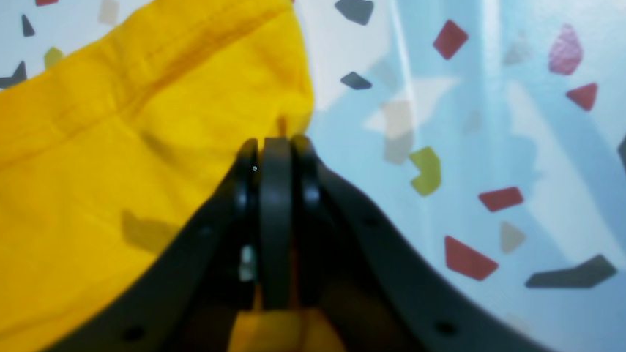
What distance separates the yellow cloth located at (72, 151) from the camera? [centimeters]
Somewhere near 12.9 cm.
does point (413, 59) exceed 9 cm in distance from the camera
Yes.
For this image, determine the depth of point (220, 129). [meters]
Its depth is about 0.119 m.
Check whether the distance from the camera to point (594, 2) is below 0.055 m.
No.
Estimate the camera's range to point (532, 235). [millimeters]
105 mm.
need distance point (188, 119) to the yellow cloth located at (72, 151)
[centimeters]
Looks like 4.4 cm.
